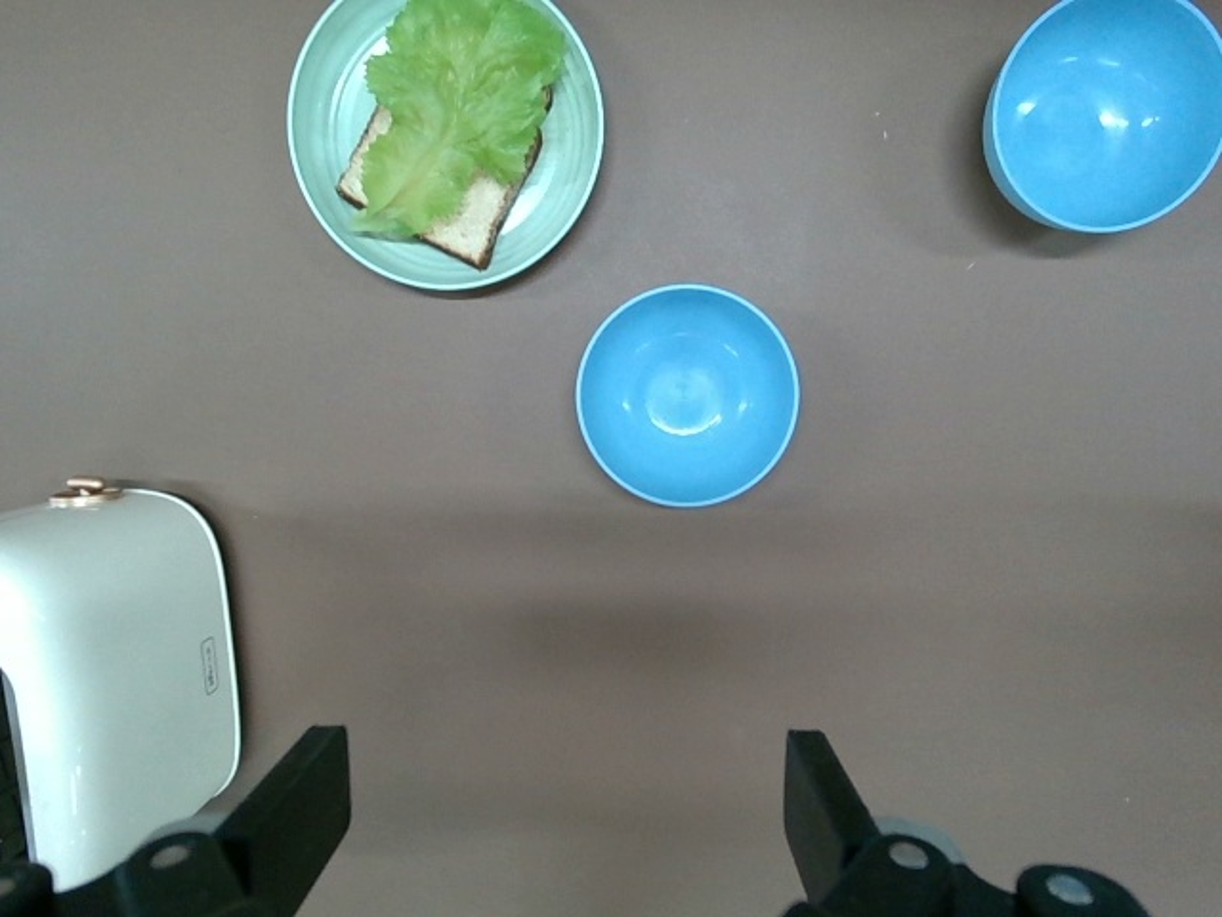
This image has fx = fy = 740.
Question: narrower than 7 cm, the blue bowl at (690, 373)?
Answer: Nope.

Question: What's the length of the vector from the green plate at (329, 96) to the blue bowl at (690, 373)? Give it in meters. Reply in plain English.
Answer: The vector from the green plate at (329, 96) to the blue bowl at (690, 373) has a length of 0.293 m.

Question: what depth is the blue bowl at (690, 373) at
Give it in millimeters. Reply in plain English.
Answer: From where the picture was taken, the blue bowl at (690, 373) is about 491 mm away.

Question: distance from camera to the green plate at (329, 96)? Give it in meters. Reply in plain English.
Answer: The green plate at (329, 96) lies at roughly 0.472 m from the camera.

